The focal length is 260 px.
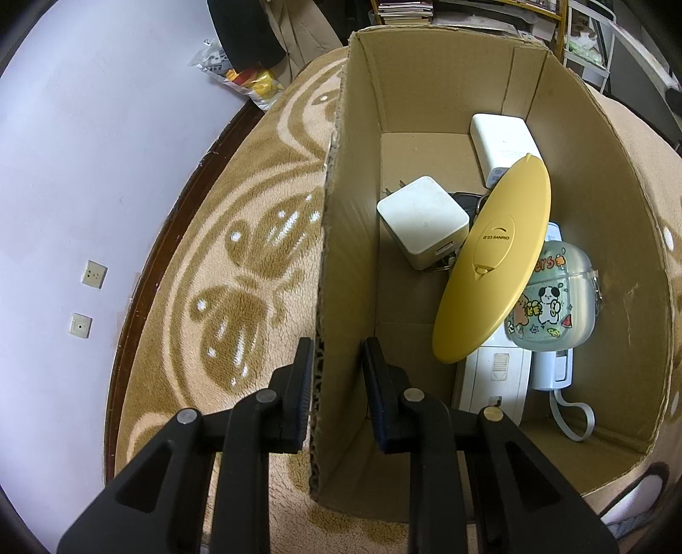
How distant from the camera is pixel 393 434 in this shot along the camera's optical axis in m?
0.064

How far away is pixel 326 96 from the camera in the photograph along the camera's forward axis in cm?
29.0

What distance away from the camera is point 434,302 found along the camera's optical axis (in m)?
0.165

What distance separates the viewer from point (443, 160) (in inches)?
7.50

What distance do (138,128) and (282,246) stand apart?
35.26 inches

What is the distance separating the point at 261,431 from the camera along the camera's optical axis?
0.063 meters

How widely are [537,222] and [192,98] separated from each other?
113.4cm

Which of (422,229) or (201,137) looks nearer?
(422,229)

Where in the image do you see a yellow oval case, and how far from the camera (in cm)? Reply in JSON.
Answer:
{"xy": [490, 264], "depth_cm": 10.4}

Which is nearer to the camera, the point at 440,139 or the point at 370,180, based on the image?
the point at 370,180

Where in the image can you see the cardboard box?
[597,179]

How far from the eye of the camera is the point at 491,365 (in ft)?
0.428

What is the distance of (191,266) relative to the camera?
0.262 metres

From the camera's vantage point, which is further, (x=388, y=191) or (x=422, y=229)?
(x=388, y=191)

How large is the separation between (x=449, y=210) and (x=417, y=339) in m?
0.083

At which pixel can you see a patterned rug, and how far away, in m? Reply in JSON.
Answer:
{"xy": [239, 264], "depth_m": 0.238}

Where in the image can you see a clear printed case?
[554, 307]

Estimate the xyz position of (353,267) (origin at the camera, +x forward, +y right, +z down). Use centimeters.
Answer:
(10.7, 0.7, -0.4)

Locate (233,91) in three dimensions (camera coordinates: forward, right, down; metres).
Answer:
(0.872, -0.450, -0.814)

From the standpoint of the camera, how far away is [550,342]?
9.2 centimetres
